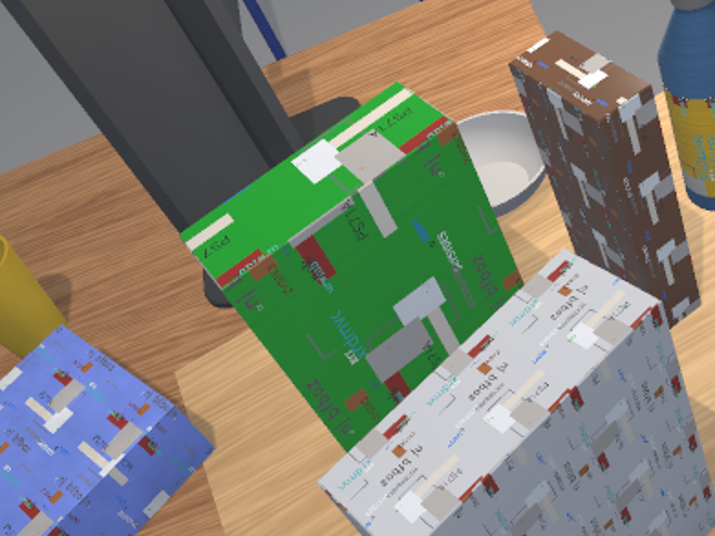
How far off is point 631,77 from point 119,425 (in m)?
0.420

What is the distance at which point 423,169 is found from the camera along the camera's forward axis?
556 mm

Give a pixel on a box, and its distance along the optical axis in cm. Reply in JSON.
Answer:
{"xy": [608, 167], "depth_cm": 55.8}

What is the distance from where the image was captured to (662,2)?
212.5 cm

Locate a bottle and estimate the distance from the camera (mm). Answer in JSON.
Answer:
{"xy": [708, 90], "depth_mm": 633}

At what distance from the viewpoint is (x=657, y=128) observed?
0.555 meters

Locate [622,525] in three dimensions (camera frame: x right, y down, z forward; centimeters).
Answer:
(13.2, 12.9, 48.4)

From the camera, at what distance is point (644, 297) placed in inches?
16.81

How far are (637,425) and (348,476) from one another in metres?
0.137

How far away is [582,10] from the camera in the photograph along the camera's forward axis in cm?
222.1

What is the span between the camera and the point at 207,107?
0.757 m

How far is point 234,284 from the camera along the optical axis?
0.534m

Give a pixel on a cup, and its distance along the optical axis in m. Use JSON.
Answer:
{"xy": [0, 297], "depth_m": 0.856}

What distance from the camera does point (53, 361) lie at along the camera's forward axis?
31.46 inches

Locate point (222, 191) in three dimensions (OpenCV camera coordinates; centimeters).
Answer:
(-9.0, -5.1, 70.1)
